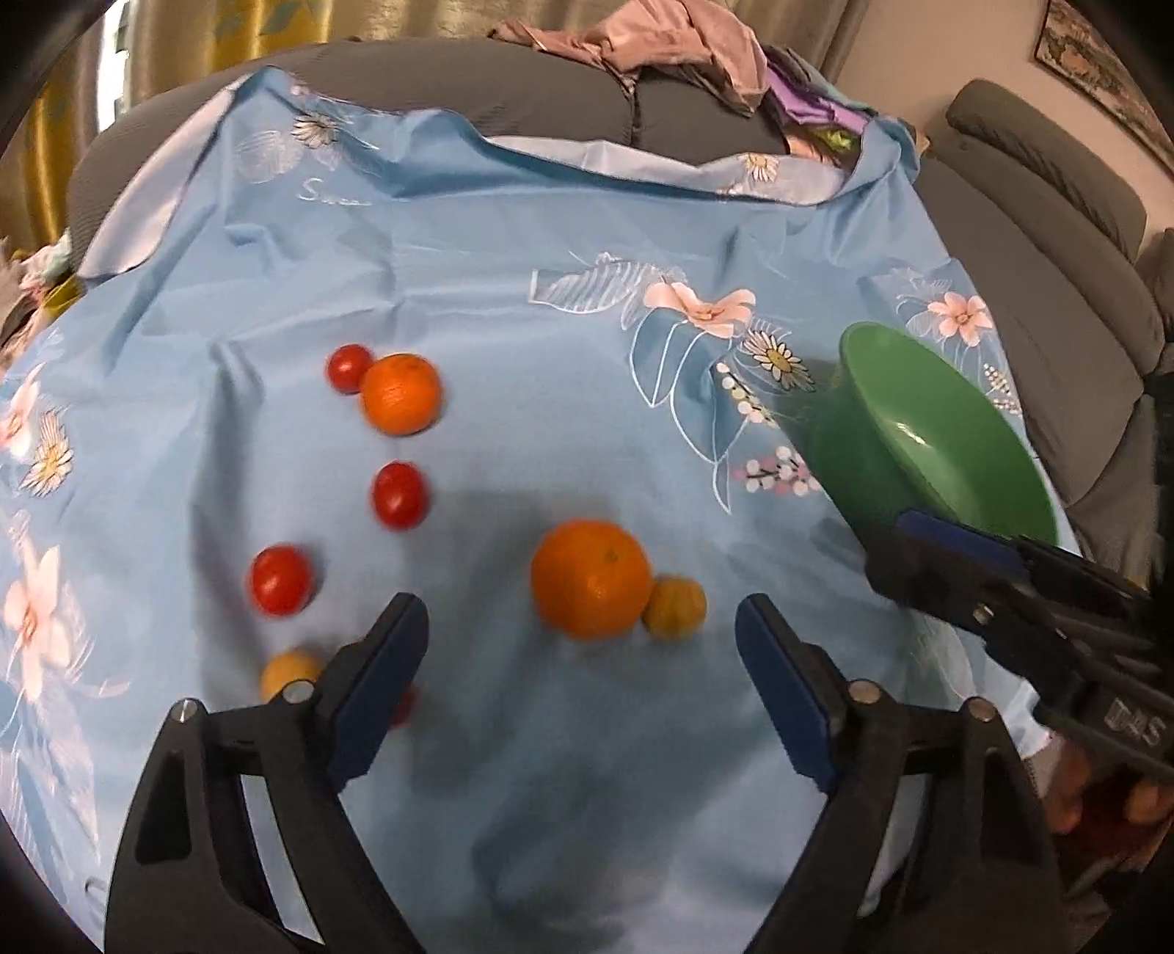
Do you know how wide the big orange near 588,571 is?
[1] 2.5 cm
[2] 4.4 cm
[3] 7.5 cm
[4] 1.5 cm
-> 2
Next, the distance between the blue flowered cloth near 629,346 and the big orange near 588,571.
[1] 12.1 cm
[2] 8.4 cm
[3] 17.3 cm
-> 3
which is nearer, the green bowl or the big orange near 588,571
[1] the green bowl
[2] the big orange
-> 2
